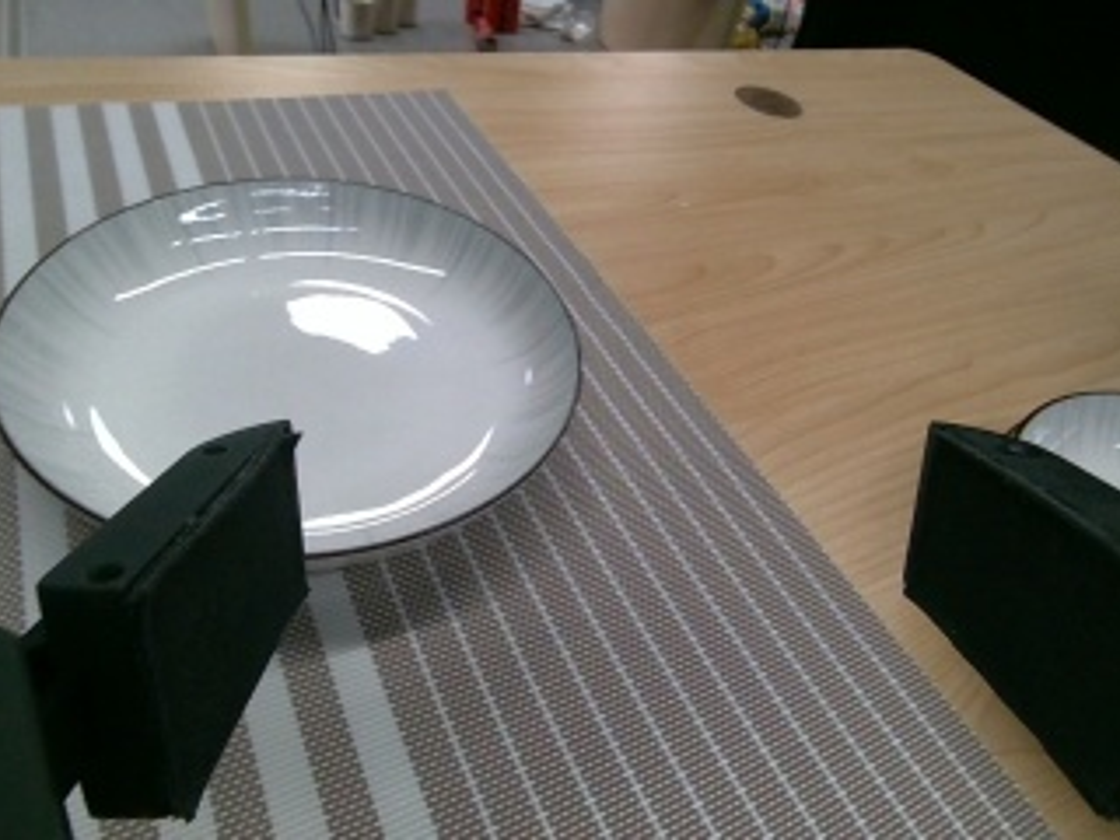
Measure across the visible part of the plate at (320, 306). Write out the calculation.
Real size ~ 17.4 cm
Opposite edges: (7, 298), (563, 427)
Size in pixels = sqrt((563 - 7)**2 + (427 - 298)**2) = 571 px
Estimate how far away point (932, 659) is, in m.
0.236
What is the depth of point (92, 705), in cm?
6.4
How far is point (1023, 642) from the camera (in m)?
0.077
